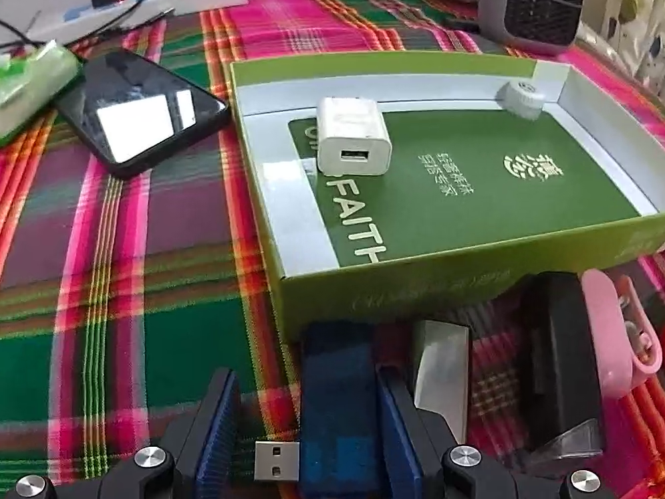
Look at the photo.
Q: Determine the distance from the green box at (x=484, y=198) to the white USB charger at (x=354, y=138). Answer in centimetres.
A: Roughly 7 cm.
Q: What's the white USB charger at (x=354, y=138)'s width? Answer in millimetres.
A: Roughly 31 mm.
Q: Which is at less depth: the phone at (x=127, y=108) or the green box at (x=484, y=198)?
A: The green box.
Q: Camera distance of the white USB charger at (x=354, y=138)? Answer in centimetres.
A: Roughly 17 cm.
